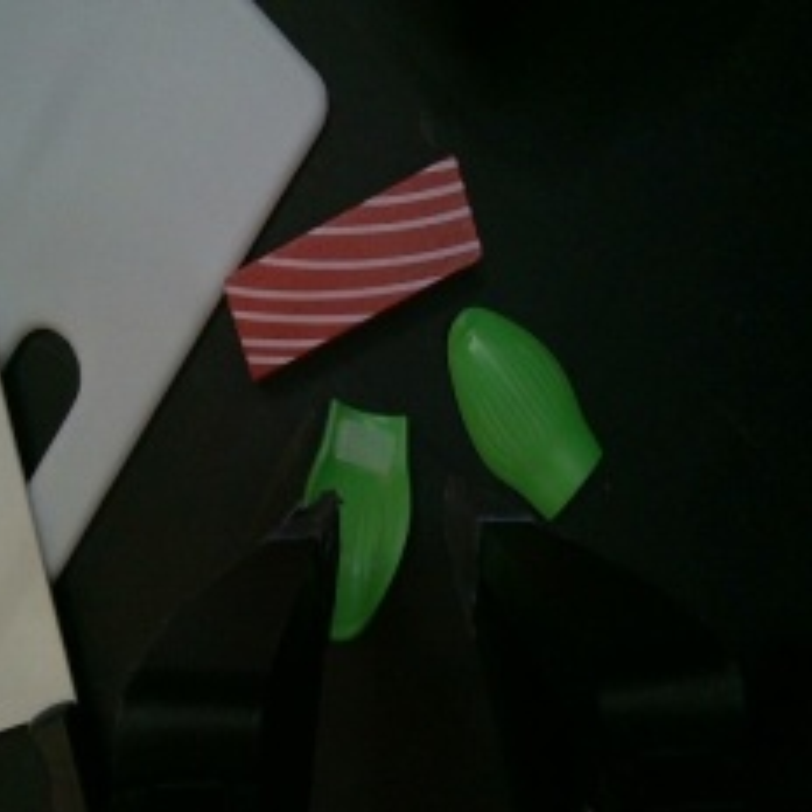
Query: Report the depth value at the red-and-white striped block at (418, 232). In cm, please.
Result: 16.3 cm
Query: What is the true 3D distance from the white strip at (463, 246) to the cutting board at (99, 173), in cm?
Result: 11.2 cm
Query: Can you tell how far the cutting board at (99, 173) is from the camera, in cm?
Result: 16.7 cm
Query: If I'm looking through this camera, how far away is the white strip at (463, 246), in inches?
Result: 6.4 in
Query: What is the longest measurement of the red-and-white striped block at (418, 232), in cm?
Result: 7.3 cm
